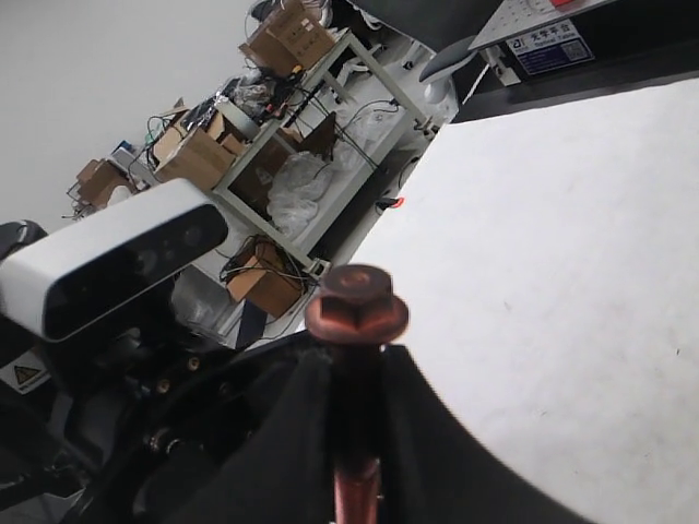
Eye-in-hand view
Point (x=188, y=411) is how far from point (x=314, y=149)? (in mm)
approx 2546 mm
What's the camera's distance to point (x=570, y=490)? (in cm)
Depth: 35.4 cm.
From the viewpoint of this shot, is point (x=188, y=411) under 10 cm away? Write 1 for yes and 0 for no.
0
